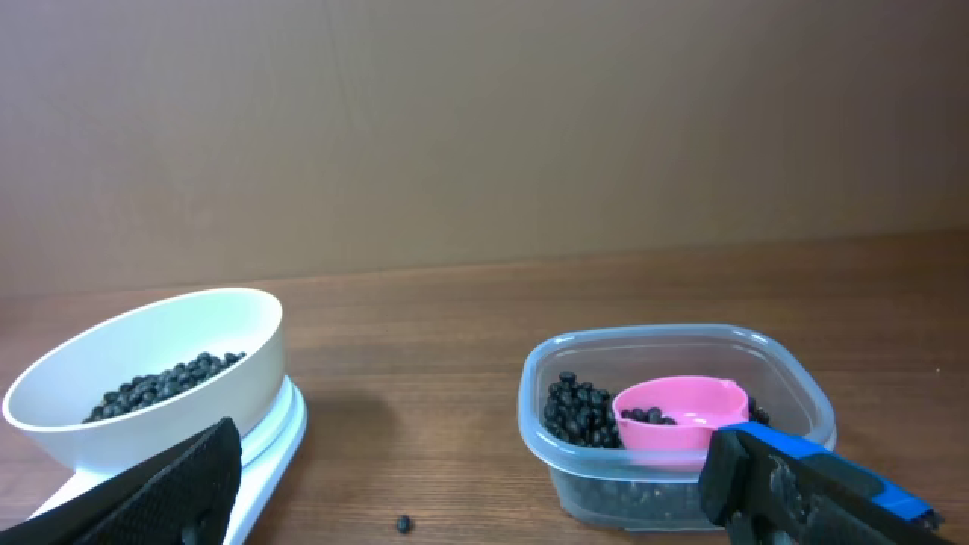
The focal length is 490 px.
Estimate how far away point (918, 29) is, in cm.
48.7
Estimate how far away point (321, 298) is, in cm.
60.8
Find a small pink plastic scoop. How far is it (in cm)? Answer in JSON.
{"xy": [701, 400], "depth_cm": 30.3}
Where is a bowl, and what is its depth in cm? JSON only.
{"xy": [220, 320], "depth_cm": 40.9}
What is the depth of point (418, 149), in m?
0.592
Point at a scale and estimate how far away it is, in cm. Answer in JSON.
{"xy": [270, 441], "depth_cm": 33.9}
